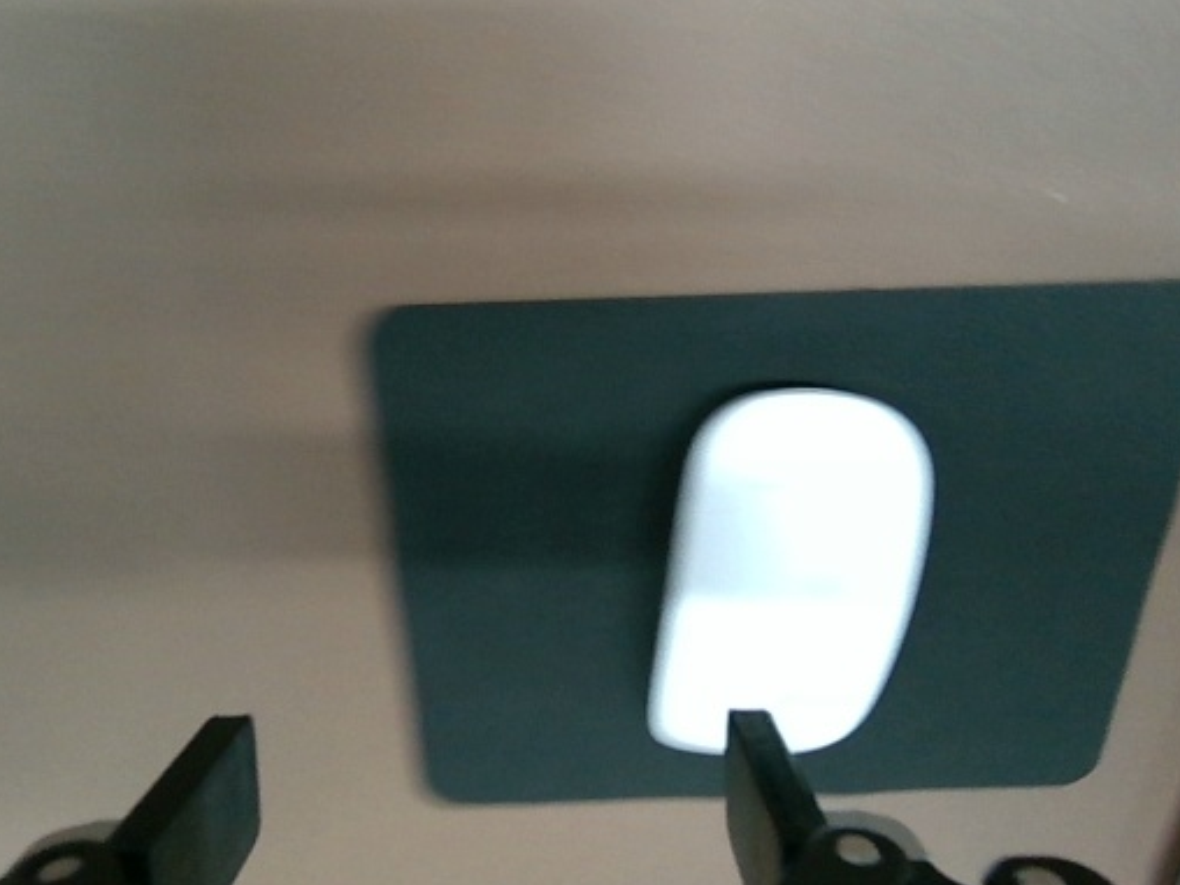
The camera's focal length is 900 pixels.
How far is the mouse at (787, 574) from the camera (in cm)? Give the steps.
Physical size ≈ 6.6 cm
Endpoints: (670, 556), (916, 594)
Apparent size = sqrt((916 - 670)^2 + (594 - 556)^2) = 249 px
Distance from the camera = focal length * physical size / apparent size = 900 * 6.6 / 249 = 23.9 cm
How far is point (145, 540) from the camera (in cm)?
24.0
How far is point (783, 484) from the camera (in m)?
0.223
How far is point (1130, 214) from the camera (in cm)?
20.4
